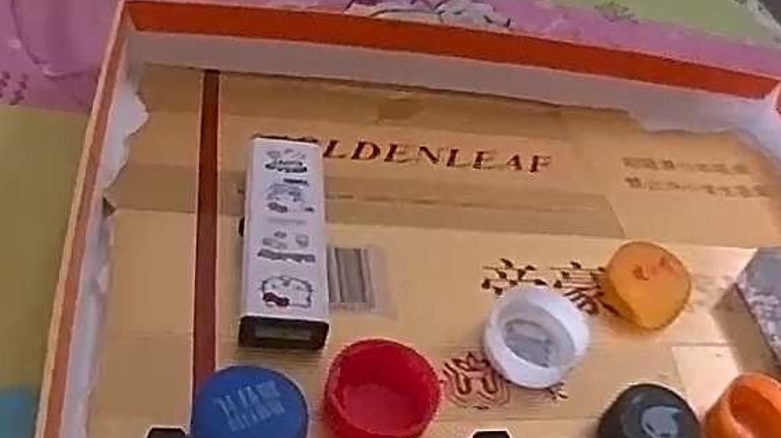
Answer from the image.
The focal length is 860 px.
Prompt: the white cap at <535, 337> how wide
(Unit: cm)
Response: approx. 3.1 cm

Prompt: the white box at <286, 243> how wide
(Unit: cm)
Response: approx. 2.5 cm

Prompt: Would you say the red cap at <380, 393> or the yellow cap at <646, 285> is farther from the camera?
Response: the yellow cap

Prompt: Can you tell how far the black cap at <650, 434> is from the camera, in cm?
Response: approx. 22.8 cm

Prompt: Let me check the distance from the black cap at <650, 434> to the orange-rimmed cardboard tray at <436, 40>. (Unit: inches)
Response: approx. 7.2 in

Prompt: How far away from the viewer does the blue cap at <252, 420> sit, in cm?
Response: approx. 21.0 cm

